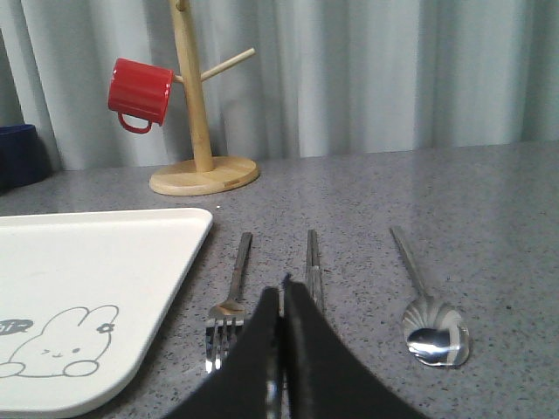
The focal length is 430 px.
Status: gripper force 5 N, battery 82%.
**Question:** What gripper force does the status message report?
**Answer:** The gripper force is 5 N.

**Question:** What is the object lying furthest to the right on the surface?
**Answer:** A metal spoon

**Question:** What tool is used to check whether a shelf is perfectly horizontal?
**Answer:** A spirit level

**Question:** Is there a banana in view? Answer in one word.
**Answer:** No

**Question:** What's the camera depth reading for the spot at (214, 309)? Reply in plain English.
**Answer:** The depth is 0.273 m.

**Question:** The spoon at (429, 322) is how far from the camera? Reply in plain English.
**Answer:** It's 0.269 m away.

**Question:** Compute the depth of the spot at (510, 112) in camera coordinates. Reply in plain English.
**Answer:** Roughly 0.642 m.

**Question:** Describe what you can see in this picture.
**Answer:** A speckled grey surface holds a white tray with a line drawing on it, some metal cutlery, and a wooden stand with a red mug hanging from it, with a dark gripper in the foreground.

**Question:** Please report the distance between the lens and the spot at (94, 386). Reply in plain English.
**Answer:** 0.241 m from the camera.

